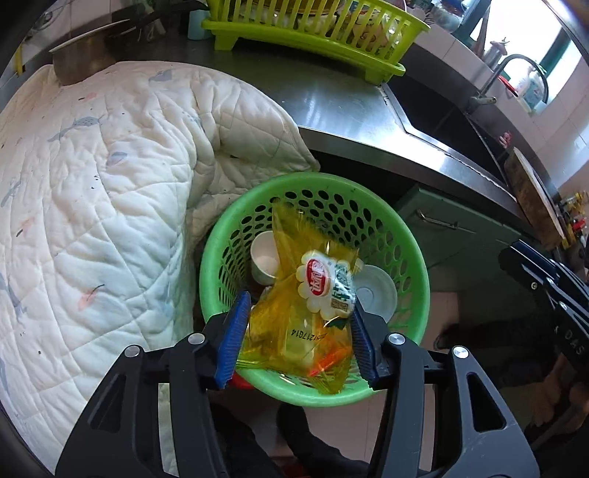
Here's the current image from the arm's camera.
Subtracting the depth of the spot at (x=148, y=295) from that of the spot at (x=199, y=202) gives 0.184 meters.
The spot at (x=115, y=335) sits 0.101 meters from the camera.
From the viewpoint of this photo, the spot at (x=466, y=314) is 0.974 meters away.
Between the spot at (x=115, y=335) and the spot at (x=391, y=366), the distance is 0.154 meters.
